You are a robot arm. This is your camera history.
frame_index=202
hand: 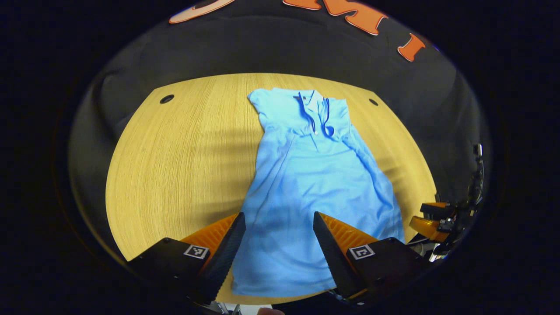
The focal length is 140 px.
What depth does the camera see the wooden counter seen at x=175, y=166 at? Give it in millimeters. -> Approx. 218mm
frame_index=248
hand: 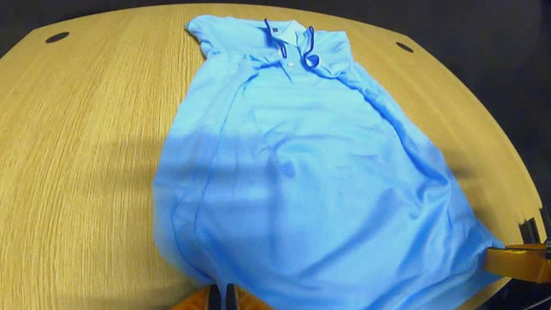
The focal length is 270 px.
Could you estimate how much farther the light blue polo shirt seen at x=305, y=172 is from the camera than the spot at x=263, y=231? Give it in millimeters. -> Approx. 45mm
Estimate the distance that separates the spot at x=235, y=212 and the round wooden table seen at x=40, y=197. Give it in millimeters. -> Approx. 176mm
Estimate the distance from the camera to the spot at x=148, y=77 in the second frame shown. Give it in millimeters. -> Approx. 292mm
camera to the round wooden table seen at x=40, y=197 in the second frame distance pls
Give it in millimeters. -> Approx. 159mm
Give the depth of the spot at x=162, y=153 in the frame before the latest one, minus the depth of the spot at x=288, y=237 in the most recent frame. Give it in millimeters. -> 37mm
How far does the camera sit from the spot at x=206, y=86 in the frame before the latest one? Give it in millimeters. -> Approx. 370mm
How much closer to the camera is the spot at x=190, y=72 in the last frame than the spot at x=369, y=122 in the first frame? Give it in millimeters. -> 78mm
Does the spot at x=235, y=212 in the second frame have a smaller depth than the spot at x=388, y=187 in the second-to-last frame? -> Yes
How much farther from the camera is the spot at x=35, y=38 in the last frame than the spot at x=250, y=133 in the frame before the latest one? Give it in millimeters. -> 87mm
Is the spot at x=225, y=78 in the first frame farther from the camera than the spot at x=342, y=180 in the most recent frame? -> Yes
